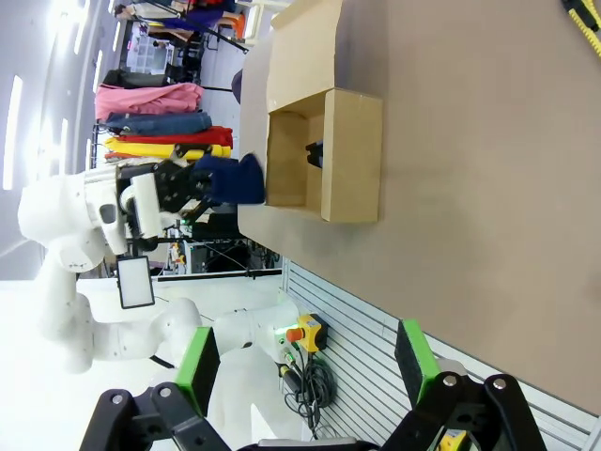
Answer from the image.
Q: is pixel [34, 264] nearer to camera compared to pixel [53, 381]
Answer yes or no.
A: No.
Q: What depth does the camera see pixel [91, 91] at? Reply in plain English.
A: 561 centimeters from the camera.
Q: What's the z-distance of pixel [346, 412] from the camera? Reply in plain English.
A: Maybe 81 centimeters.
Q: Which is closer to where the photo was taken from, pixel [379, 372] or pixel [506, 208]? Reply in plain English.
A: Should be pixel [506, 208].
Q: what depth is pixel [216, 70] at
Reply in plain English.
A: It's about 474 centimeters away.
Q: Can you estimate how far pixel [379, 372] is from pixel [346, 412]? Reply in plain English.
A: ~22 centimeters
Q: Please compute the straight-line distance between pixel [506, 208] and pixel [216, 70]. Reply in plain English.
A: Around 529 centimeters.
